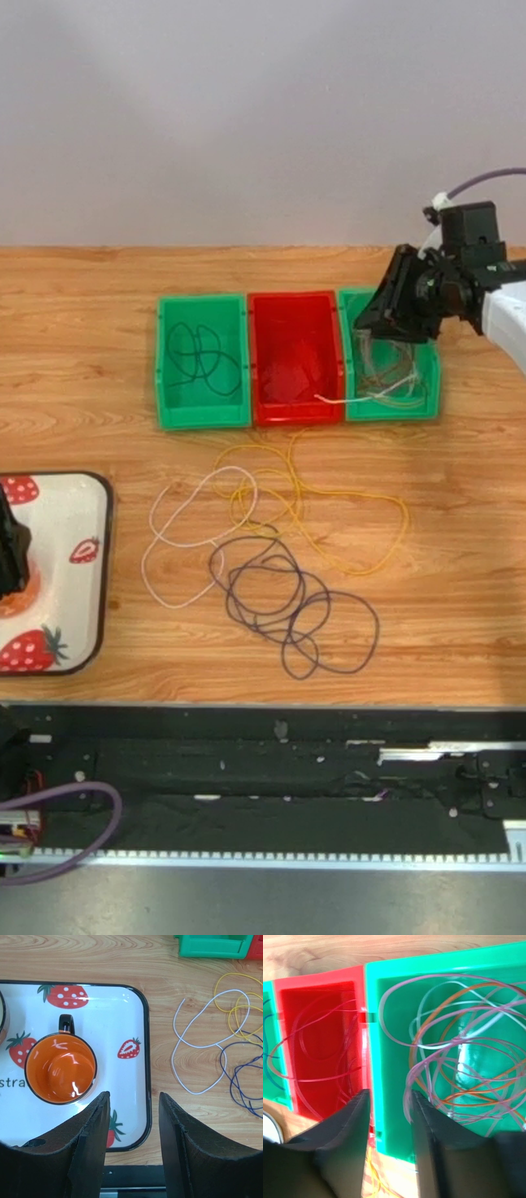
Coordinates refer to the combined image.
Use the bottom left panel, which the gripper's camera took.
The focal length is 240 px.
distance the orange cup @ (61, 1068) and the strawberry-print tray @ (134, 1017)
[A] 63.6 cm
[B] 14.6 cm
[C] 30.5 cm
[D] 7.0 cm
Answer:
[B]
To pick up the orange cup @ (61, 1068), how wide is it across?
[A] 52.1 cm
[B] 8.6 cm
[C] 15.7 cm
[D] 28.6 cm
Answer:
[B]
